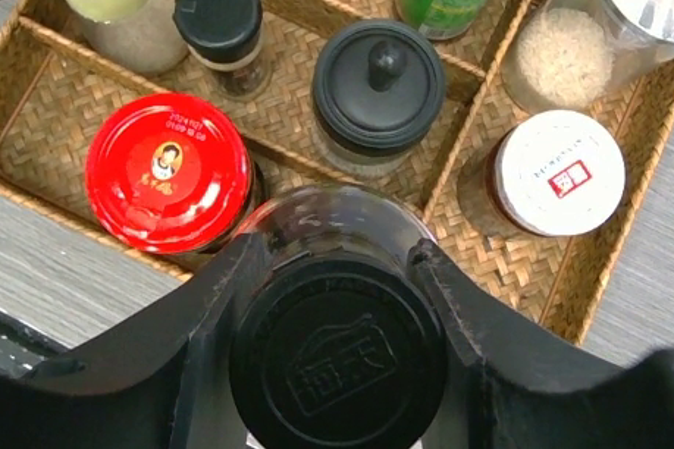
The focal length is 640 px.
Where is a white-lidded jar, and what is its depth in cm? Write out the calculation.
Location: (541, 188)
Edges: (541, 113), (541, 235)
Apparent size = 235 - 113 = 122 px
True size ~ 5.9 cm
Distance from the camera = focal length * true size / apparent size = 640 * 5.9 / 122 = 31.0 cm
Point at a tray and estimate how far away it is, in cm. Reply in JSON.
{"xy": [43, 93], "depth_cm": 39.4}
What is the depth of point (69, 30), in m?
0.396
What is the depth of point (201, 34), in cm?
29.5
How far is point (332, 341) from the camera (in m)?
0.098
